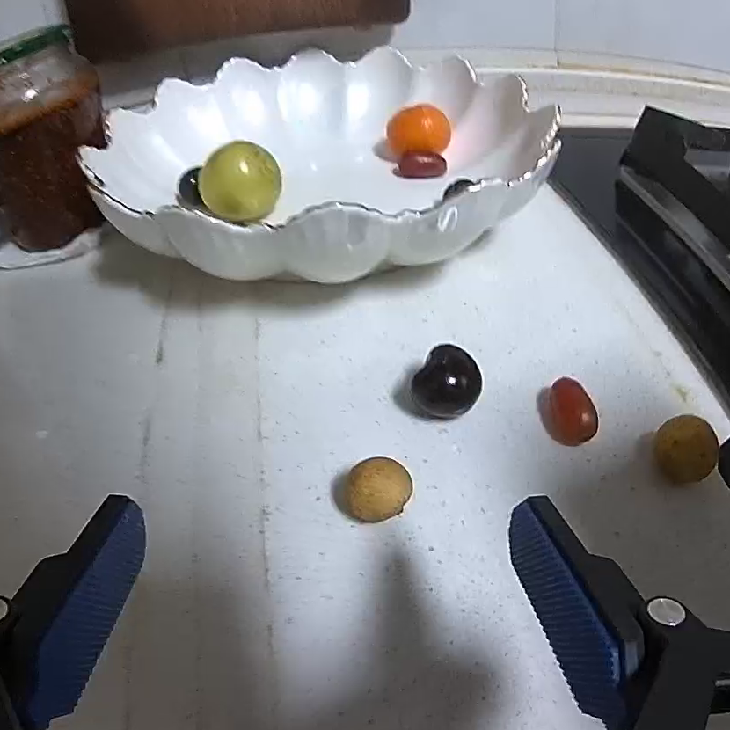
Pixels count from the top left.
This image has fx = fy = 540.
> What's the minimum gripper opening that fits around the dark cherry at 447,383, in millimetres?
Around 25 mm
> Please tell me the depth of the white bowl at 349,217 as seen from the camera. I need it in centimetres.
Around 19.9 cm
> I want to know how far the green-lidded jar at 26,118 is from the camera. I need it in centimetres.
Around 26.5 cm
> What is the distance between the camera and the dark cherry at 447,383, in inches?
Around 7.9 in
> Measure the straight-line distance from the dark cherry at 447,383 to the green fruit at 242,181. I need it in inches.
Around 6.6 in
